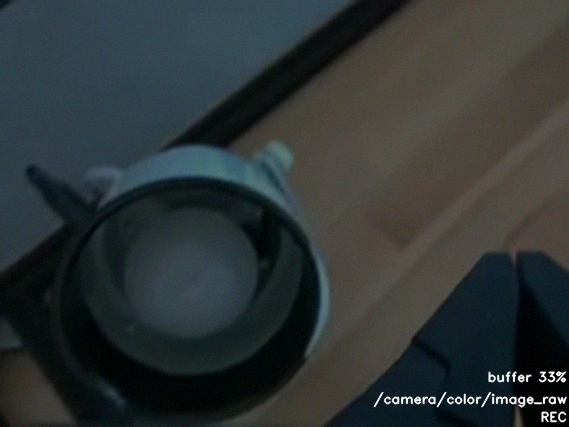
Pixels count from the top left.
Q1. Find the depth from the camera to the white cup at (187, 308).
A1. 33.7 centimeters

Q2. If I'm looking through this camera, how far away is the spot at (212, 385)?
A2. 34.5 centimeters

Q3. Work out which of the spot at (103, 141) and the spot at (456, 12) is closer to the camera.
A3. the spot at (456, 12)

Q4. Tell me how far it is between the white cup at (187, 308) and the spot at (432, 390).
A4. 27.8 centimeters

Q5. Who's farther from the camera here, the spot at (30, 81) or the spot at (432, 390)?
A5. the spot at (30, 81)

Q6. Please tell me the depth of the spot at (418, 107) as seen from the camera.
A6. 51.0 centimeters

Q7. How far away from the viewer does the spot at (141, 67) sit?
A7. 165.1 centimeters

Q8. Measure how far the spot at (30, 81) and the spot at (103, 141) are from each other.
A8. 25.2 centimeters

